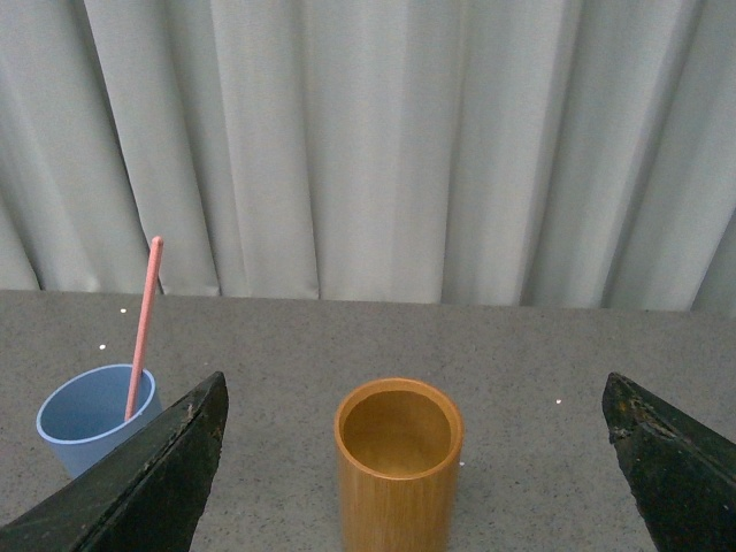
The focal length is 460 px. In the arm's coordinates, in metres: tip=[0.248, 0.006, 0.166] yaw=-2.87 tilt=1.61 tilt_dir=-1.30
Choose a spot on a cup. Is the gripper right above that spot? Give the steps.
Cup: pixel (87, 418)
Going straight down, the gripper lands: below the image
Gap right in the image ≈ -0.244 m
Gap up in the image ≈ 0.197 m
Image right, in the arm's axes = (cos(yaw), sin(yaw)) = (cos(-2.87), sin(-2.87)) = (-0.963, -0.268)
Image up, in the arm's axes = (-sin(yaw), cos(yaw)) = (0.268, -0.963)
Move = gap right * image right + gap up * image up = -0.244 * (-0.963, -0.268) + 0.197 * (0.268, -0.963) = (0.288, -0.124) m
Target = tip + move = (0.248, 0.006) + (0.288, -0.124) = (0.536, -0.118) m
Distance to move = sqrt(0.288^2 + (-0.124)^2) = 0.314 m
Lined up (within 0.02 m)? 0.314 >= 0.02, so no
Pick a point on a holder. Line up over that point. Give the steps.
Holder: pixel (399, 466)
Going straight down, the gripper lands: below the image
Gap right in the image ≈ 0.008 m
Gap up in the image ≈ 0.163 m
Image right, in the arm's axes = (cos(yaw), sin(yaw)) = (cos(-2.87), sin(-2.87)) = (-0.963, -0.268)
Image up, in the arm's axes = (-sin(yaw), cos(yaw)) = (0.268, -0.963)
Move = gap right * image right + gap up * image up = 0.008 * (-0.963, -0.268) + 0.163 * (0.268, -0.963) = (0.036, -0.159) m
Target = tip + move = (0.248, 0.006) + (0.036, -0.159) = (0.284, -0.153) m
Distance to move = sqrt(0.036^2 + (-0.159)^2) = 0.163 m
Lined up already (within 0.02 m)? 0.163 >= 0.02, so no
